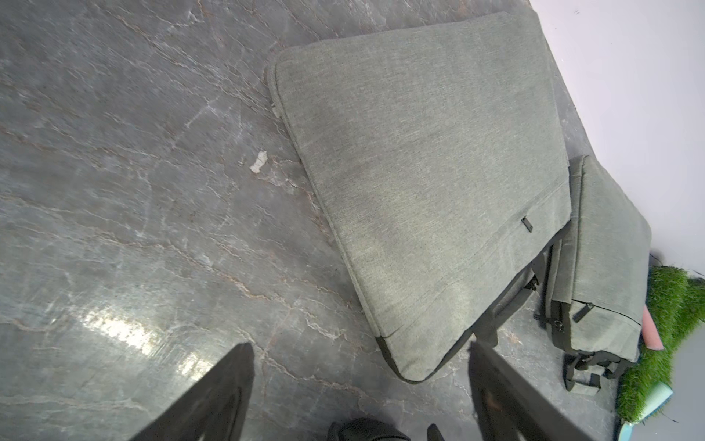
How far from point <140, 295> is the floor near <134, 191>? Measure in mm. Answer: 65 mm
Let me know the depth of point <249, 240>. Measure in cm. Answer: 19.7 cm
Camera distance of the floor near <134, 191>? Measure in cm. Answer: 16.4 cm
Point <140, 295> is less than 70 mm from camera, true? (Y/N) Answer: N
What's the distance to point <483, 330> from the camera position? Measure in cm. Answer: 28.3 cm
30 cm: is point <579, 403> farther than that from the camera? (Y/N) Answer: Y
